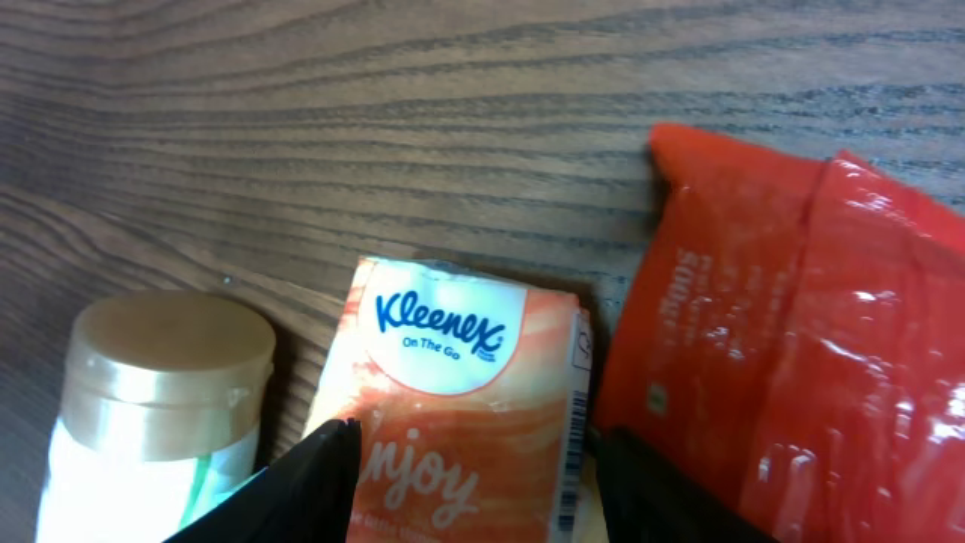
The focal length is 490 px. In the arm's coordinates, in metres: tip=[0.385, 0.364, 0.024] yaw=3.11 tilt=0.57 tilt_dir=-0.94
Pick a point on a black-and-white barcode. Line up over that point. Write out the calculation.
Black-and-white barcode: at (578, 412)
Where the gripper would land: (477, 448)
Error right in the picture ~ 0.019 m
Error up in the picture ~ 0.008 m
Picture right, in the arm's axes = (cos(yaw), sin(yaw)) = (cos(3.11), sin(3.11)) = (-1.000, 0.032)
Picture up, in the arm's axes = (-sin(yaw), cos(yaw)) = (-0.032, -1.000)
Move = error right * picture right + error up * picture up = 0.019 * (-1.000, 0.032) + 0.008 * (-0.032, -1.000) = (-0.019, -0.007) m
Goal = tip + move = (0.385, 0.364) + (-0.019, -0.007) = (0.366, 0.357) m
Distance to move = sqrt((-0.019)**2 + (-0.007)**2) = 0.02025 m
Lined up already (within 0.02 m)? 0.02025 >= 0.02, so no
